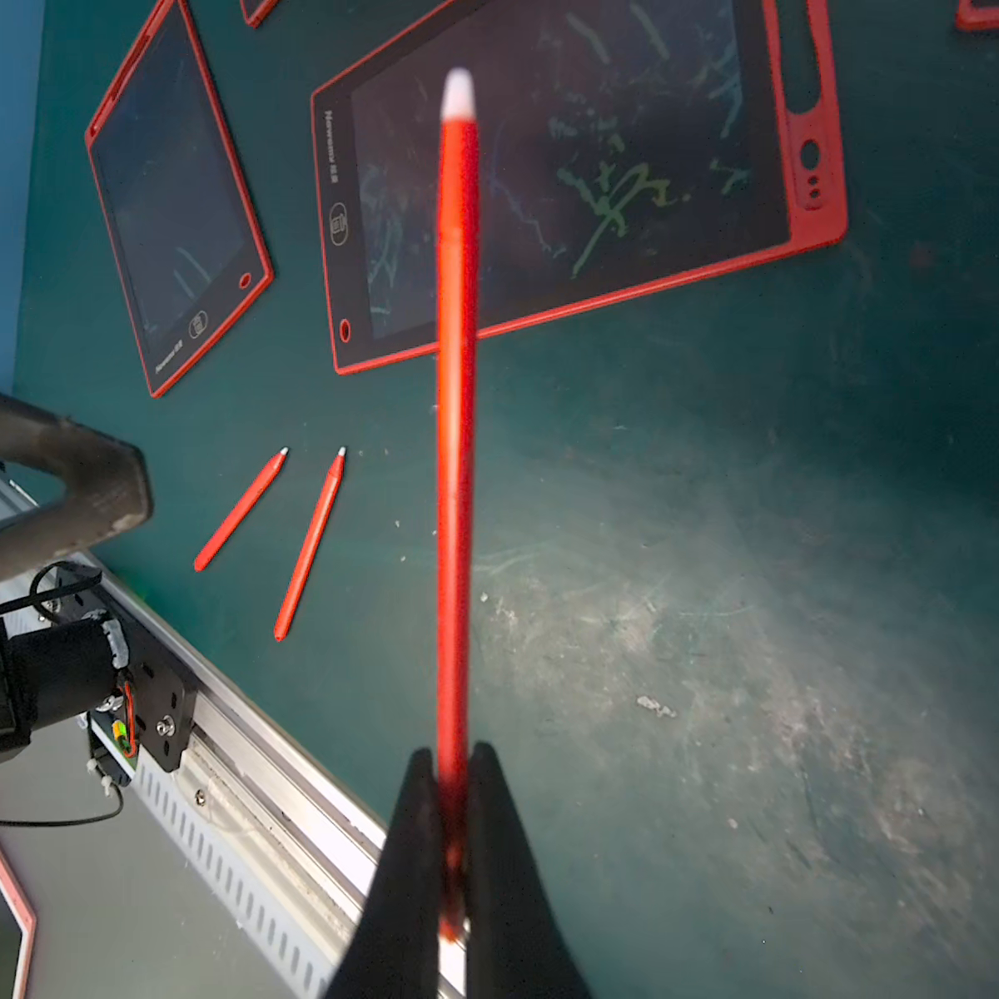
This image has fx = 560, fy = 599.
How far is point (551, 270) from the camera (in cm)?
23.0
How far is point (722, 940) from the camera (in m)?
0.201
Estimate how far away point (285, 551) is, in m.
0.326
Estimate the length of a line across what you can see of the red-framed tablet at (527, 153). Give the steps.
Real size ≈ 22.6 cm
Opposite edges: (319, 207), (834, 76)
Apparent size = sqrt((834 - 319)^2 + (207 - 76)^2) = 531 px
